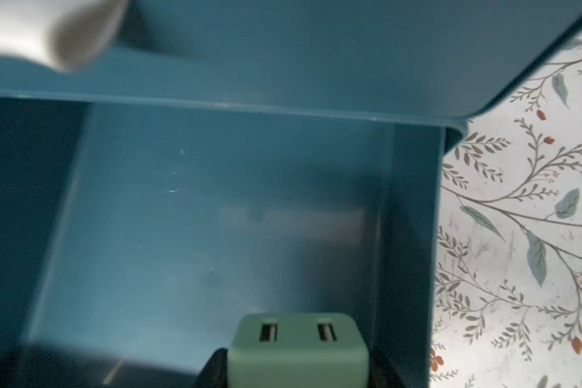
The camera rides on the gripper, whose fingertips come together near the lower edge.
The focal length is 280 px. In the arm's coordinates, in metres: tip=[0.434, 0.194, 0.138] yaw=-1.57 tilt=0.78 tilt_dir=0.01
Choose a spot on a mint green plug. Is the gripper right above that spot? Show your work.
Mint green plug: at (296, 374)
Where the gripper would land: (304, 365)
Gap right in the image ≈ -0.003 m
Gap up in the image ≈ 0.002 m
Image right, in the arm's axes = (cos(yaw), sin(yaw)) = (cos(-1.57), sin(-1.57)) = (0.001, -1.000)
Image up, in the arm's axes = (-sin(yaw), cos(yaw)) = (1.000, 0.001)
Move = gap right × image right + gap up × image up = -0.003 × (0.001, -1.000) + 0.002 × (1.000, 0.001) = (0.002, 0.003) m
Goal = tip + move = (0.434, 0.194) + (0.002, 0.003) = (0.436, 0.197) m
Distance to move = √(0.002² + 0.003²) = 0.004 m
Lined up (within 0.02 m)? 0.004 < 0.02, so yes
